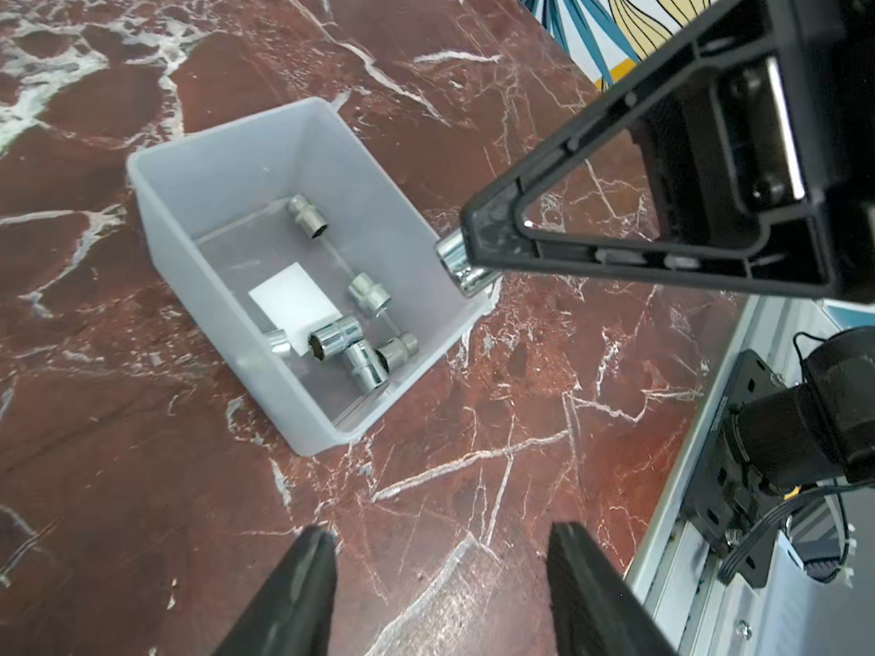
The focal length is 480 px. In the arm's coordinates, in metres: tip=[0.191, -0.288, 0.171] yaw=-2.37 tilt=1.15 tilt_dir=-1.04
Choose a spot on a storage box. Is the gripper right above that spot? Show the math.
Storage box: at (230, 169)
Spot straight below the gripper: (268, 593)
Offset right in the picture ≈ -0.064 m
Offset up in the picture ≈ 0.171 m
Picture right, in the arm's axes = (cos(yaw), sin(yaw)) = (cos(-2.37), sin(-2.37)) = (-0.717, -0.697)
Picture up, in the arm's axes = (-sin(yaw), cos(yaw)) = (0.697, -0.717)
Move = offset right × picture right + offset up × picture up = -0.064 × (-0.717, -0.697) + 0.171 × (0.697, -0.717) = (0.165, -0.078) m
New position = tip + move = (0.191, -0.288) + (0.165, -0.078) = (0.356, -0.366) m
Distance to move = √(0.165² + (-0.078)²) = 0.183 m
Lined up (within 0.02 m)? 0.183 ≥ 0.02, so no
